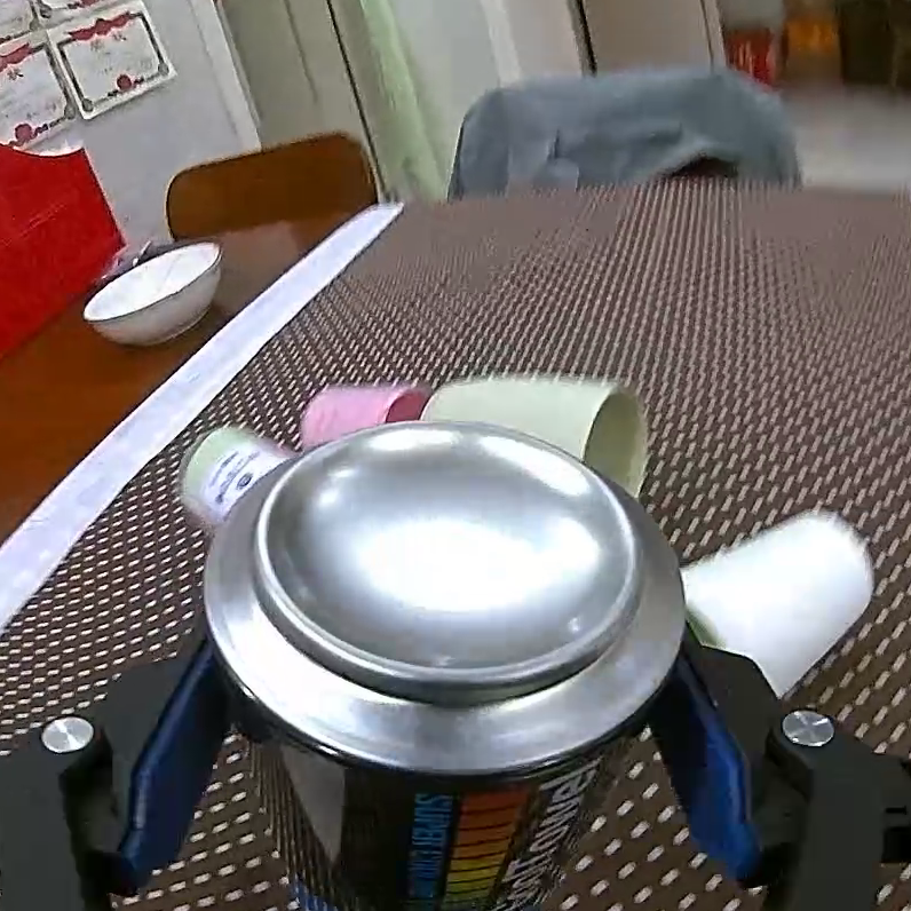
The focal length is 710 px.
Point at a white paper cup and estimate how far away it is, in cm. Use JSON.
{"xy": [785, 593], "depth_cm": 22.7}
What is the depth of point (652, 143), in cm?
91.8
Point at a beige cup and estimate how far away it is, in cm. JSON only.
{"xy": [594, 422], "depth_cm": 31.0}
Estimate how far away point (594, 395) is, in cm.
32.1
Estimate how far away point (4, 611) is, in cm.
41.0
